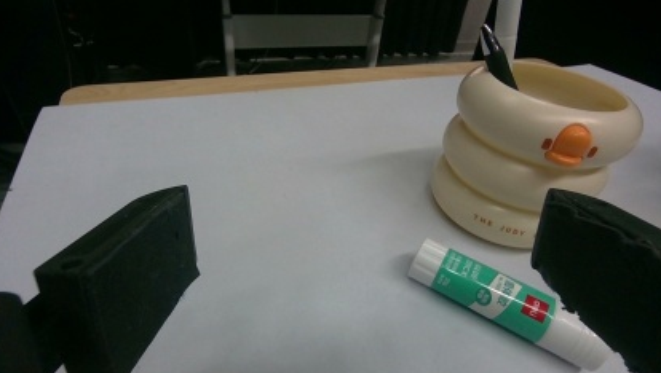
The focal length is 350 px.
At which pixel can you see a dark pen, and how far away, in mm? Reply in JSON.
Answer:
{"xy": [497, 58], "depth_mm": 204}

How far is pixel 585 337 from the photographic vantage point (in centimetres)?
16.5

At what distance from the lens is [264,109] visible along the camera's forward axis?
35.8 centimetres

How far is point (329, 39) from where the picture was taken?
5.773 feet

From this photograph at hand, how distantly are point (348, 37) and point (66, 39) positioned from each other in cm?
119.9

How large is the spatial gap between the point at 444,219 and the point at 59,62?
131.0 cm

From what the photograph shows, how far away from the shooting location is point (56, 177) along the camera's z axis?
9.71 inches

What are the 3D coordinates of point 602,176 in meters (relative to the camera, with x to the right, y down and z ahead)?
(0.158, -0.006, 0.200)

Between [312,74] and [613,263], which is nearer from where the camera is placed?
[613,263]

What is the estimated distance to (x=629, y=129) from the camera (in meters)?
0.181

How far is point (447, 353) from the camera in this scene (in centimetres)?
17.2

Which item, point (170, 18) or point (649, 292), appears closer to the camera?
point (649, 292)

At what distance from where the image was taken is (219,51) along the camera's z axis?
1.873 meters

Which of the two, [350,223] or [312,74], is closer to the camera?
[350,223]

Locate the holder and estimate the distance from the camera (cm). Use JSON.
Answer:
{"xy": [534, 155], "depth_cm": 18.8}

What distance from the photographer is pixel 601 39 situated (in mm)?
889

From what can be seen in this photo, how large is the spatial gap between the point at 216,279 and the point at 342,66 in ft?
7.091

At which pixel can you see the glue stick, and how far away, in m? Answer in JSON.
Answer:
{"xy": [506, 302], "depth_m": 0.174}

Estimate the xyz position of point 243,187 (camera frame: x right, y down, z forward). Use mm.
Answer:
(-65, 1, 257)

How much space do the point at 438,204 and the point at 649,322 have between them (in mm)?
204
